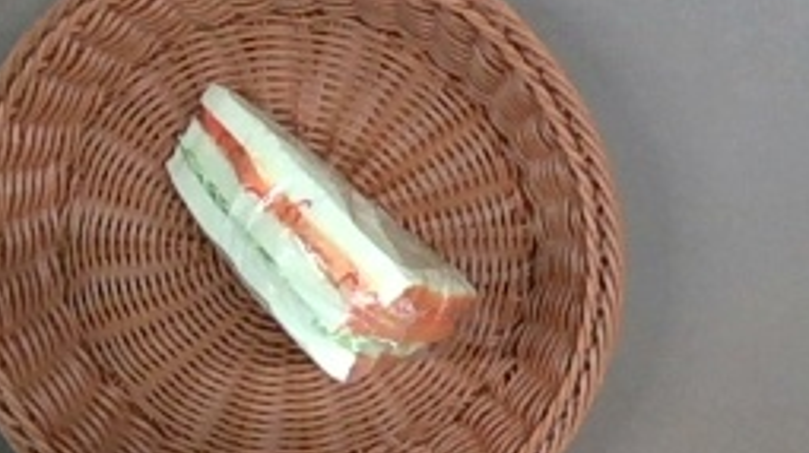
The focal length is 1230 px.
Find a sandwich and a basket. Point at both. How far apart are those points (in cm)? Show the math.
Sandwich: at (318, 232), depth ≈ 47.9 cm
Basket: at (77, 381), depth ≈ 56.6 cm
Difference in the image plane ≈ 13.9 cm
Depth difference = 56.6 - 47.9 = 8.7 cm
Distance = √(difference in the image plane² + depth difference²) = √(13.9² + 8.7²) = 16.4 cm
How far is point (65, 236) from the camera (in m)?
0.57
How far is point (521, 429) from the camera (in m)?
0.55
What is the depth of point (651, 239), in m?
0.59
